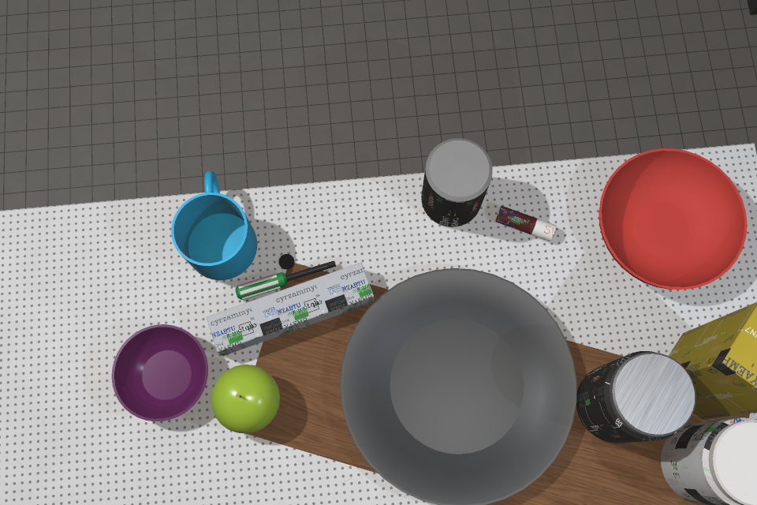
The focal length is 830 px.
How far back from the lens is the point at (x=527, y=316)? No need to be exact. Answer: Approx. 96cm
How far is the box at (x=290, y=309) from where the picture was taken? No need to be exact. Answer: Approx. 94cm
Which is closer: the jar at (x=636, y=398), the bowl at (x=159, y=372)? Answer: The jar
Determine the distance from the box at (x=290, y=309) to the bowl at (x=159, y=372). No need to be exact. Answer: Approx. 17cm
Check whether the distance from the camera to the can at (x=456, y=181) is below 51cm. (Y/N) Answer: N
